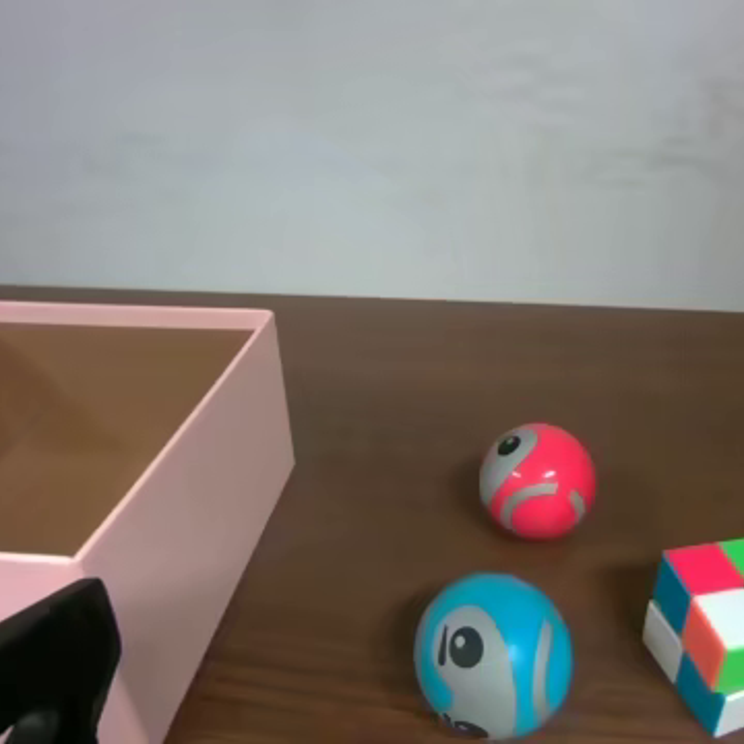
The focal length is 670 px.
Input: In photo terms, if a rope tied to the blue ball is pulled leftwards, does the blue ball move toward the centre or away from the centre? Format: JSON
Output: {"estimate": "toward the centre"}
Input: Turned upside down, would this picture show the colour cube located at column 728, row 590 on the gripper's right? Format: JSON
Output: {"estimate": "no"}
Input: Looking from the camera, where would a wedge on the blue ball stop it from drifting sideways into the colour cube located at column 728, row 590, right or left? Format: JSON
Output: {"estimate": "right"}
